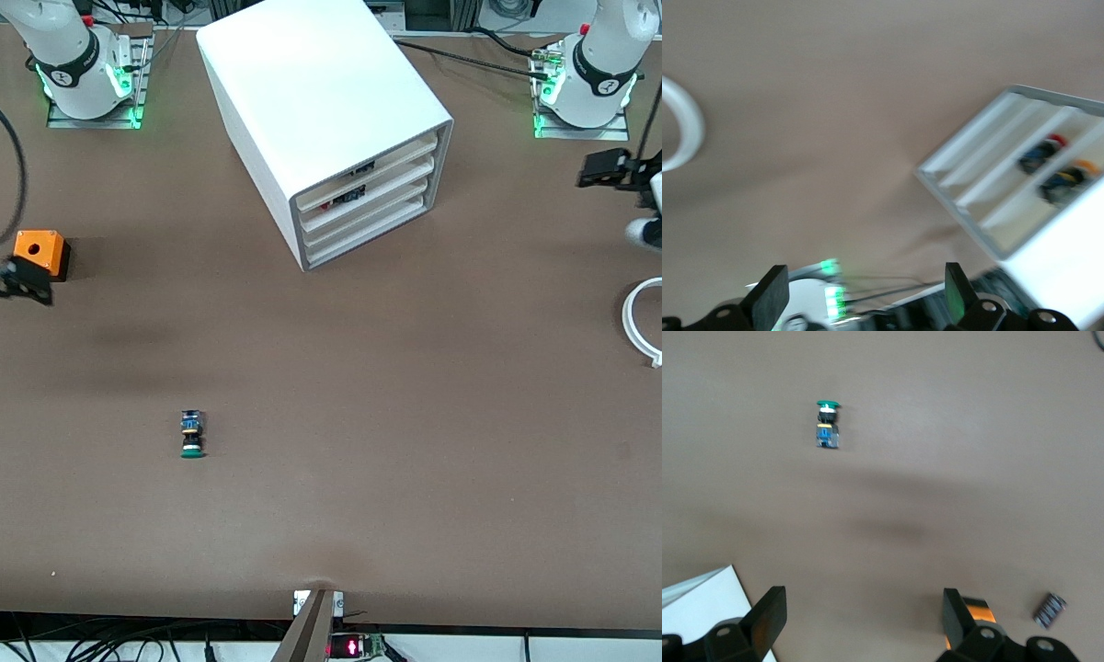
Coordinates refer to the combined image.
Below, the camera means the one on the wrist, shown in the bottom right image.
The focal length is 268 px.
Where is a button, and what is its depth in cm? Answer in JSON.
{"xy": [826, 424], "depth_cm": 45.6}
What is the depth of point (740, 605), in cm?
55.0
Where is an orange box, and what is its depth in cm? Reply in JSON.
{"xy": [981, 612], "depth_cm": 48.3}
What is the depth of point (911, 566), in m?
0.524
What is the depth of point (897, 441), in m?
0.481
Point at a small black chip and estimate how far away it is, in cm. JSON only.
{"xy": [1049, 609], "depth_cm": 49.1}
